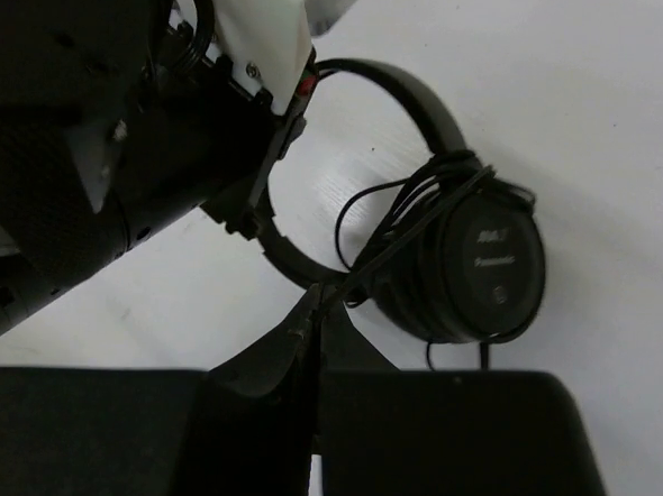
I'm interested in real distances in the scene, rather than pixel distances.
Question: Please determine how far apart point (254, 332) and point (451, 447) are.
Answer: 13.7 inches.

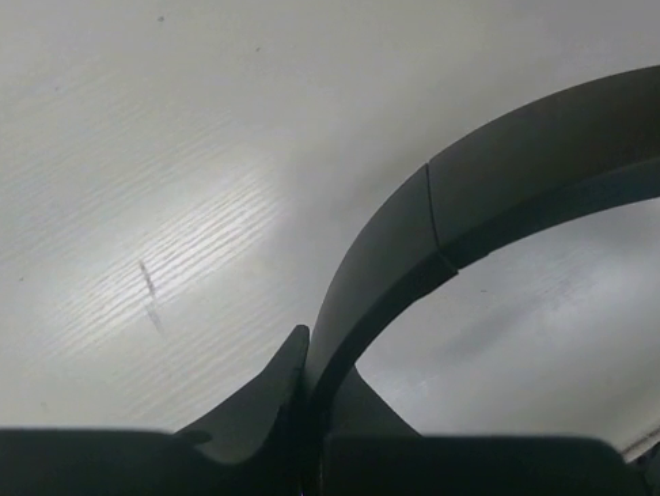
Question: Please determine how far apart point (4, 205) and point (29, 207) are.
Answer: 0.6 inches.

